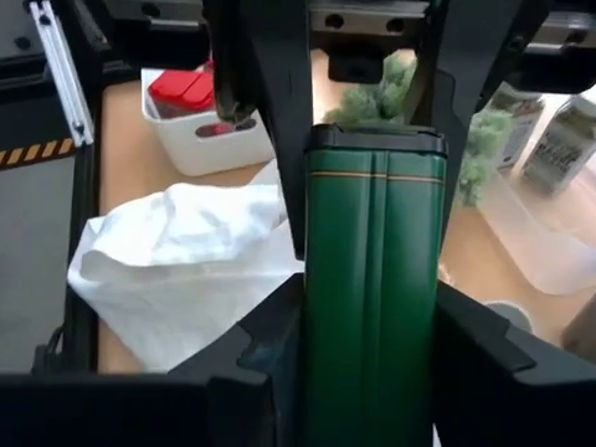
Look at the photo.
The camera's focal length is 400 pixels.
The photo places the dark green rectangular tin near 370,273 at a depth of 81 mm.
The z-distance from the camera to the spot at pixel 190,243 is 273 mm.
Measured from the camera, the spot at pixel 19,319 is 1228 mm away.
From where the picture was taken, the spot at pixel 296,78 is about 109 mm away.
Of the spot at pixel 118,273 and the spot at pixel 123,101, the one sitting further away is the spot at pixel 123,101.
